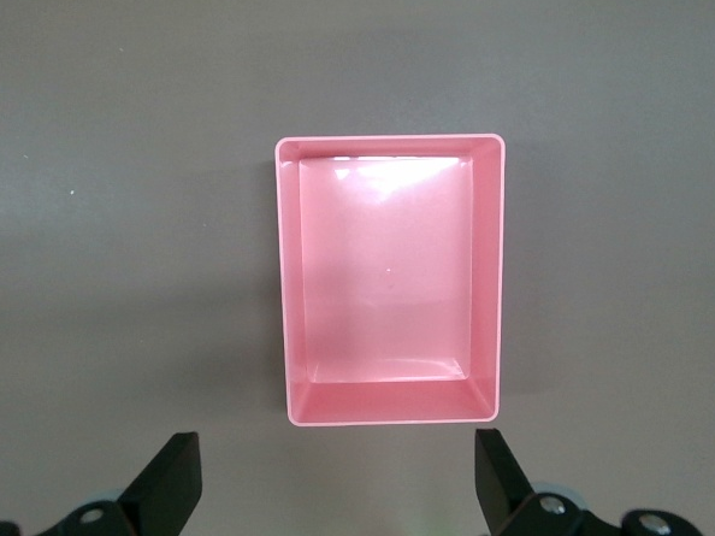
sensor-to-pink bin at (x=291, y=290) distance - 55 centimeters
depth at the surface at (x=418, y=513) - 66 centimeters
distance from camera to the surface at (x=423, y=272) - 60 centimeters
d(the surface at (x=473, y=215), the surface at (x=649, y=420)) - 38 centimeters
